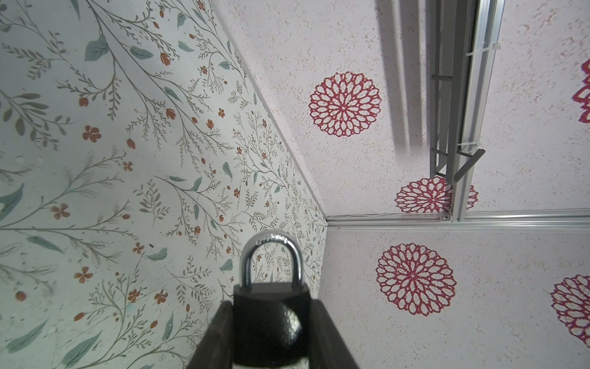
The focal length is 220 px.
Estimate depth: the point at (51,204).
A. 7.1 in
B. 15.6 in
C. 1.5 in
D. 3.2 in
A.
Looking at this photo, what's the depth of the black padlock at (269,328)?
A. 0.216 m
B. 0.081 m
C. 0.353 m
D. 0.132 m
B.
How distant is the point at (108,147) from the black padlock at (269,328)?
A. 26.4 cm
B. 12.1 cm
A.
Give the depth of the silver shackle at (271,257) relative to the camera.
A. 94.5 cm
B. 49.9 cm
B.
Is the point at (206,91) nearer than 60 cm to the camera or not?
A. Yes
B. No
A.
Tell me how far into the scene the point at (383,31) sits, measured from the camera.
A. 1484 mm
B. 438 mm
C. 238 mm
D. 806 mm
B.
